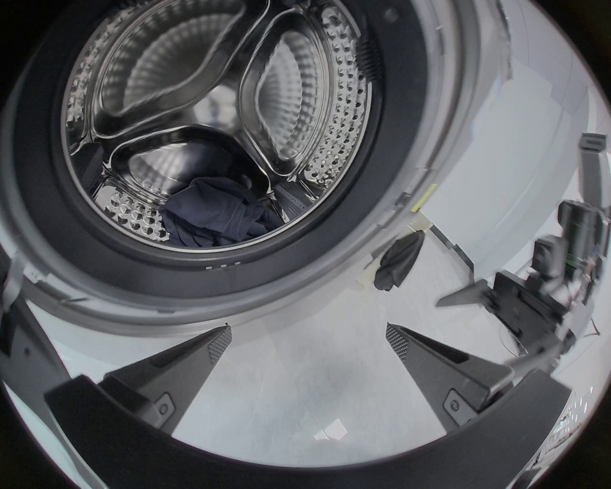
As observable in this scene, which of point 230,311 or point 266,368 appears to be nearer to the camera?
point 230,311

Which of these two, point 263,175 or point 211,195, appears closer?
point 211,195

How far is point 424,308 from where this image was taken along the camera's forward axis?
2.586 ft

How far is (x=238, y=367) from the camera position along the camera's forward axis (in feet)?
1.160

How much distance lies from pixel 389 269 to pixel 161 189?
695 millimetres

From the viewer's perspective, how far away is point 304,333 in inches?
19.28

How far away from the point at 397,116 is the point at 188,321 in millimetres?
322

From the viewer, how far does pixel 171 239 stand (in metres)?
0.267

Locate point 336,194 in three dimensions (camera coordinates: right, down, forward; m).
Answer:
(0.044, -0.070, 0.225)

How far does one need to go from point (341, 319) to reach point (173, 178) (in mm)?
666

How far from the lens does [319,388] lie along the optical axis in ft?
1.248

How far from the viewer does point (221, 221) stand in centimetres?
26.7

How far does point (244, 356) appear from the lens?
1.247ft

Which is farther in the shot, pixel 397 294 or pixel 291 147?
pixel 397 294

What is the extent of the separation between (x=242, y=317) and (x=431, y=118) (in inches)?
13.49

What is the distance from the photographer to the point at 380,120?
13.4 cm

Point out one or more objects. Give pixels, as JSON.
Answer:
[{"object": "drum", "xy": [210, 96]}]

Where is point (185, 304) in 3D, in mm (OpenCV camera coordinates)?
(-126, 63, 145)
